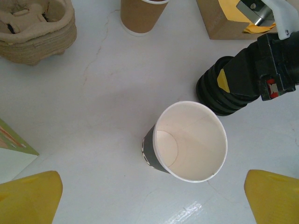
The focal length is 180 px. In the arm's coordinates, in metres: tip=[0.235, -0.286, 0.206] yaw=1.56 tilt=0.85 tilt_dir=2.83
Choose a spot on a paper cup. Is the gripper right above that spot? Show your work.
Paper cup: at (191, 140)
Going straight down, the gripper lands at: (111, 178)
Error right in the picture: about 0.105 m
Error up in the picture: about 0.052 m
Picture right, in the arm's axes = (cos(yaw), sin(yaw)) = (cos(1.56), sin(1.56)) = (0.011, 1.000)
Picture up, in the arm's axes = (-sin(yaw), cos(yaw)) = (-1.000, 0.011)
Move = error right * picture right + error up * picture up = 0.105 * (0.011, 1.000) + 0.052 * (-1.000, 0.011) = (-0.051, 0.106) m
Target = tip + move = (0.235, -0.286) + (-0.051, 0.106) = (0.184, -0.180) m
Length of the move = sqrt((-0.051)^2 + 0.106^2) = 0.118 m
Lined up (within 0.02 m)? 0.118 >= 0.02, so no
